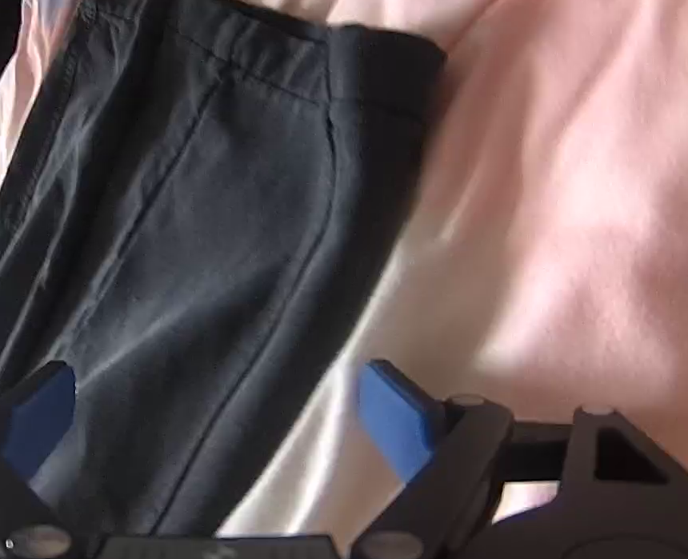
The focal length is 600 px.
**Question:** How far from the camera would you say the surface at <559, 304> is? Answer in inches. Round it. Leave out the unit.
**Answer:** 6

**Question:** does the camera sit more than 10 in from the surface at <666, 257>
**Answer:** No

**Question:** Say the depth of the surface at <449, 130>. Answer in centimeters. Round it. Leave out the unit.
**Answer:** 18

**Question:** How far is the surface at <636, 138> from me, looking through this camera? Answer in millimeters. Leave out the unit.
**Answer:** 139

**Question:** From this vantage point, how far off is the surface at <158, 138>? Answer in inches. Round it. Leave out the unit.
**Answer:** 12

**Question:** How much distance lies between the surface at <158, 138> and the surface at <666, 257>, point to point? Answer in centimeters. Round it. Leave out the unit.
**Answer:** 26

